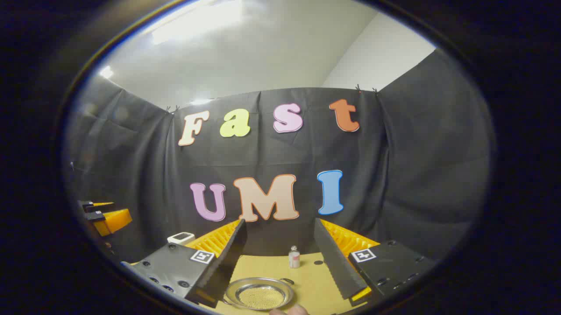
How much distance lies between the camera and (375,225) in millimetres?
773

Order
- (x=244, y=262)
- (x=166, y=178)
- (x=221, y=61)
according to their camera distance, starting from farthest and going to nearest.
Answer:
(x=221, y=61) > (x=166, y=178) > (x=244, y=262)

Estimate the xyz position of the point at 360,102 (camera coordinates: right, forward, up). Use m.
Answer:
(0.709, 1.011, 0.594)

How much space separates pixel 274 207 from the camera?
2.638 feet

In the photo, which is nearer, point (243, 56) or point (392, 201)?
point (392, 201)

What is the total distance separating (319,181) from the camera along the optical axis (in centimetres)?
84.0

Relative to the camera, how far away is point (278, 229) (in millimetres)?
778

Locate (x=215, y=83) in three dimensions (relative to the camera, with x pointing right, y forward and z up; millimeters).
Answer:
(-986, 1648, 1323)

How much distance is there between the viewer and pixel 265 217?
0.79 metres

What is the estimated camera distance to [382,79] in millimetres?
942

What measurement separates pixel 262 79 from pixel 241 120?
5.053ft

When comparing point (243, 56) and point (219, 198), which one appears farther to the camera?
point (243, 56)

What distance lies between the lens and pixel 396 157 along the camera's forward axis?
79.6 centimetres

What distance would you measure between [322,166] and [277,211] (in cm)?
42.5

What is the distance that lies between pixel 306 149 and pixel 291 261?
781 mm

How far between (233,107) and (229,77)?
1.23 metres

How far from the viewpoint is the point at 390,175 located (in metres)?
0.83

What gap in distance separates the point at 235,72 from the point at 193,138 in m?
1.45

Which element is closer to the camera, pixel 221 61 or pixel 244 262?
pixel 244 262

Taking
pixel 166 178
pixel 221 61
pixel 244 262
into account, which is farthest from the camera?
pixel 221 61

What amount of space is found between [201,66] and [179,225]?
2006mm

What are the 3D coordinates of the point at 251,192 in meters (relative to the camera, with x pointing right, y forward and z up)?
(-0.177, 0.819, -0.220)

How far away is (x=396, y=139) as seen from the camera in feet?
2.68
